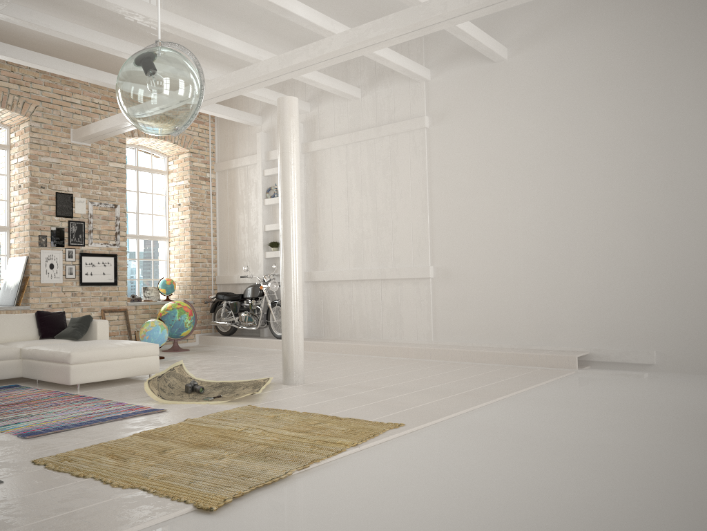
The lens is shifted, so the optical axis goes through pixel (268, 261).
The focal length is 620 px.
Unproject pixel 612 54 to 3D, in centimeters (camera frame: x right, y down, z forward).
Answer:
(421, -254, 755)

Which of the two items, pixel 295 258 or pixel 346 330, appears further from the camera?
pixel 346 330

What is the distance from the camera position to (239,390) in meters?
6.12

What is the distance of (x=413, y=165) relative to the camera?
9.34 meters

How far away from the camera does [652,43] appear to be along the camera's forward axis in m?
7.27

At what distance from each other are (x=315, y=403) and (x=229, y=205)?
710cm

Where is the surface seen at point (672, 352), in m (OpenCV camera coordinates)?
(4.63, 1.03, 7.07)

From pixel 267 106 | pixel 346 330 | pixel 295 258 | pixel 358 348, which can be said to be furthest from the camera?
pixel 267 106

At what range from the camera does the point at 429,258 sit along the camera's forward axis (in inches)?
360

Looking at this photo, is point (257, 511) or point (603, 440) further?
point (603, 440)

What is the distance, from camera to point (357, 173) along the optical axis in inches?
395

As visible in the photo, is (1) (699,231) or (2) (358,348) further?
(2) (358,348)

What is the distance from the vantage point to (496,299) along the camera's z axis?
845 centimetres

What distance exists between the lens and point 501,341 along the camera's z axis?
27.6ft

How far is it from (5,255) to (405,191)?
6368 mm

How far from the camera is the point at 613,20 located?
7.55 m

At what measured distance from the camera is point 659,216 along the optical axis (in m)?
7.18

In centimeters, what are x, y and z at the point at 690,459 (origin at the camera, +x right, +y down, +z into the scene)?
(246, 115, 359)

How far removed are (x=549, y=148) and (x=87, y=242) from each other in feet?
23.1

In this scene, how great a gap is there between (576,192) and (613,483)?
5.47 meters

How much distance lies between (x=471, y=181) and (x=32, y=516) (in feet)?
24.6

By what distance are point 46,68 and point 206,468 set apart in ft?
22.3

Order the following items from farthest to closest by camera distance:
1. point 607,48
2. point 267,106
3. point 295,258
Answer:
point 267,106
point 607,48
point 295,258
